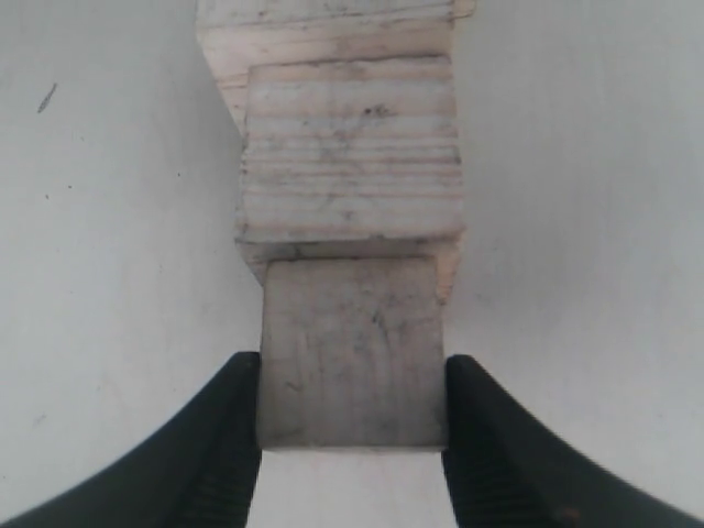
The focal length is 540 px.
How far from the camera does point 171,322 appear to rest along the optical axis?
0.16 meters

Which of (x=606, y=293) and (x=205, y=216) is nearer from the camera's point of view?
(x=606, y=293)

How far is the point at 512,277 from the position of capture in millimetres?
159

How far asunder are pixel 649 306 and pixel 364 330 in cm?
8.9

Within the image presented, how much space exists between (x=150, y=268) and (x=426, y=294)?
9.5 cm

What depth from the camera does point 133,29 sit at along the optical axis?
0.701ft

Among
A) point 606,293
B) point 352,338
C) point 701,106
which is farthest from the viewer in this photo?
point 701,106

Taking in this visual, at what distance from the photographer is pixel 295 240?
4.54 inches

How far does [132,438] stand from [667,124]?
0.19m

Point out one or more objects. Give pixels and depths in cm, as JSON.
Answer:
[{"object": "smallest cube", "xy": [352, 347], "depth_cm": 11.5}]

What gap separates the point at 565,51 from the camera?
0.19 meters

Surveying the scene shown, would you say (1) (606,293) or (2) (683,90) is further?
(2) (683,90)

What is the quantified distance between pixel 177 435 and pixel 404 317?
52mm

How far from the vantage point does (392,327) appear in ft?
0.38

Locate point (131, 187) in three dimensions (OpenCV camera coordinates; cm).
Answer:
(-7.4, -1.9, 18.4)

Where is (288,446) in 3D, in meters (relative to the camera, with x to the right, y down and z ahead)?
(-0.012, 0.040, 0.108)

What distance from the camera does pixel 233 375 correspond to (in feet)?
0.34

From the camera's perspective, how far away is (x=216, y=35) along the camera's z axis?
128 millimetres
